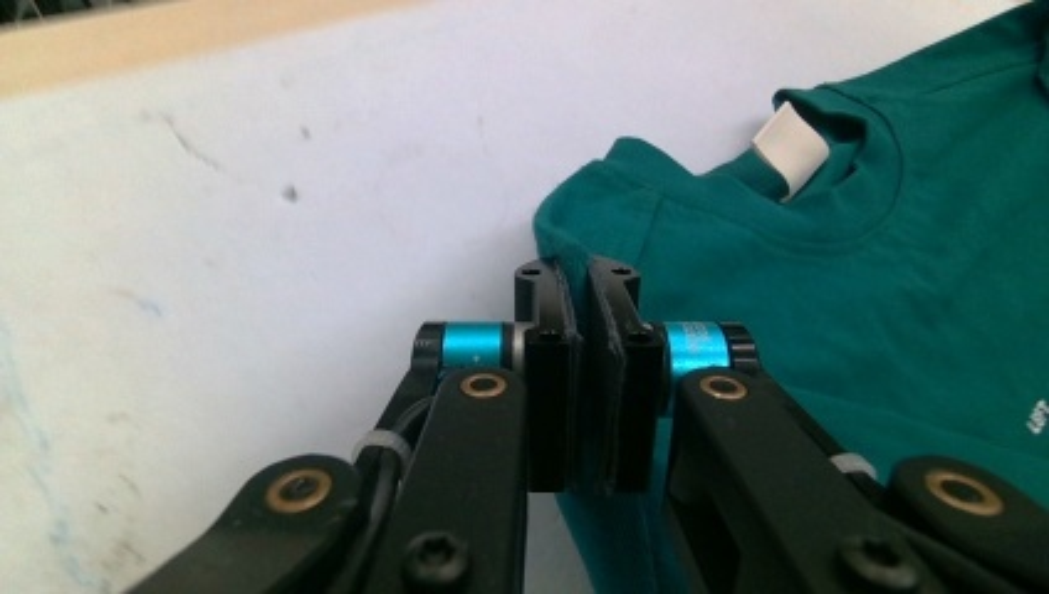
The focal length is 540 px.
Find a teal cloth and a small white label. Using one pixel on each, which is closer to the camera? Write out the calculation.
Teal cloth: at (879, 278), depth ≈ 19.9 cm
Small white label: at (792, 147), depth ≈ 22.1 cm
Compare the depths: 19.9 < 22.1
Closer: teal cloth
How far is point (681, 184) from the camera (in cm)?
19.9
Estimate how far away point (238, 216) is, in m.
0.184
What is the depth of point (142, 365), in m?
0.151
